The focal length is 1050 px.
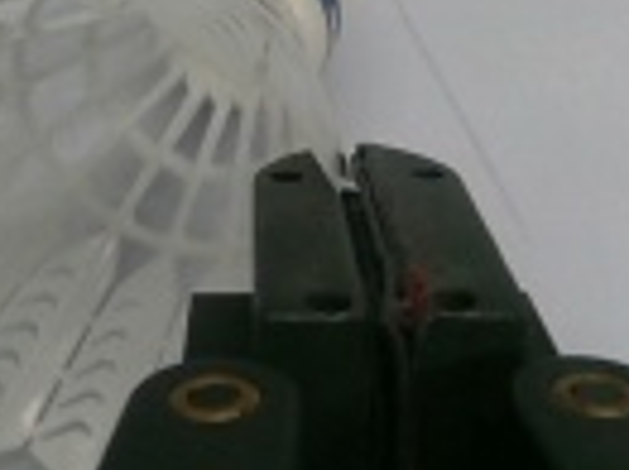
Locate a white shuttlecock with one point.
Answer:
(69, 131)

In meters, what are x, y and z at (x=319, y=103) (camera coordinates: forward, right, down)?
(0.156, 0.001, -0.019)

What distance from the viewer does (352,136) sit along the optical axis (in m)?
0.161

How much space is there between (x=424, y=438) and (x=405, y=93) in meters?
0.088

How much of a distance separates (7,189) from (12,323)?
0.020 meters

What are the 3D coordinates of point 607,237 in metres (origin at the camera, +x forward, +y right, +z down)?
(0.163, 0.045, 0.001)

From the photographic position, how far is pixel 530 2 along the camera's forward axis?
170 mm

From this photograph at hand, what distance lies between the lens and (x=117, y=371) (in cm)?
14.5

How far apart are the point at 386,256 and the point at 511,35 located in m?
0.082

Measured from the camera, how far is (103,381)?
14.4cm

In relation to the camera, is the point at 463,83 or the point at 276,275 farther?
the point at 463,83

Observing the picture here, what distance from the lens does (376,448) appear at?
8.7 centimetres

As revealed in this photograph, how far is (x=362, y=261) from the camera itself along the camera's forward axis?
9.9 cm

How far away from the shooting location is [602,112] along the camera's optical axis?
168 mm

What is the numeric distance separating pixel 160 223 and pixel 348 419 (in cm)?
7.3

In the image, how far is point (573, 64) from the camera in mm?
169
